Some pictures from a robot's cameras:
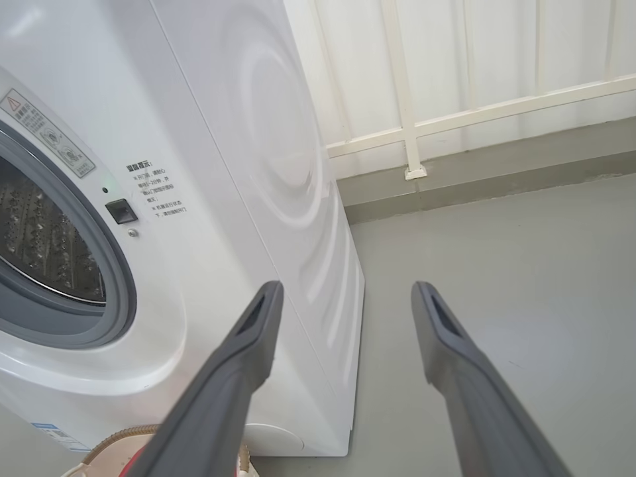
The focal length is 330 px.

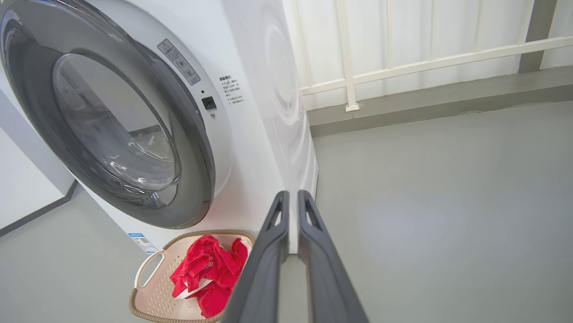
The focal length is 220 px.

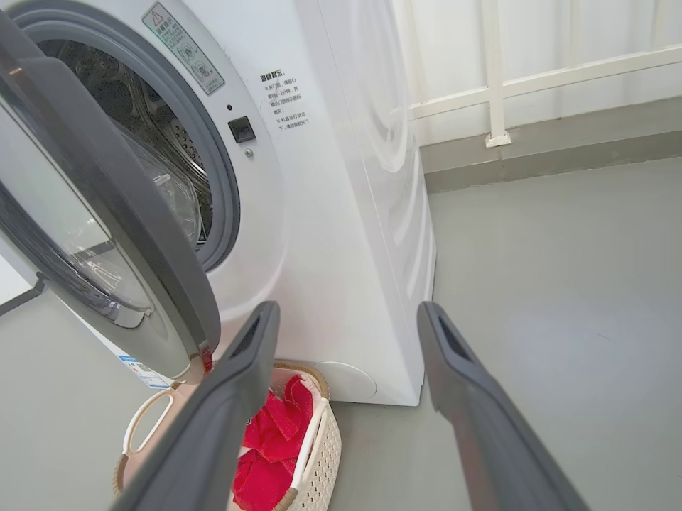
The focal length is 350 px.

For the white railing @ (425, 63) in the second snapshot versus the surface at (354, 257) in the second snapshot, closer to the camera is the surface at (354, 257) in the second snapshot.
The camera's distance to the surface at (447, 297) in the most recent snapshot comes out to 0.795 m.
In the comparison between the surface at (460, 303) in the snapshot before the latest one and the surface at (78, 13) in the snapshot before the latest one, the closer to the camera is the surface at (78, 13) in the snapshot before the latest one.
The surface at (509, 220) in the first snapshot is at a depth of 0.967 m.
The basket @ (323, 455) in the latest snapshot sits 0.447 m from the camera.
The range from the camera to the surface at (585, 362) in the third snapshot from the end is 0.530 m.
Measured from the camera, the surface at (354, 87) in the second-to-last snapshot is 1.388 m away.
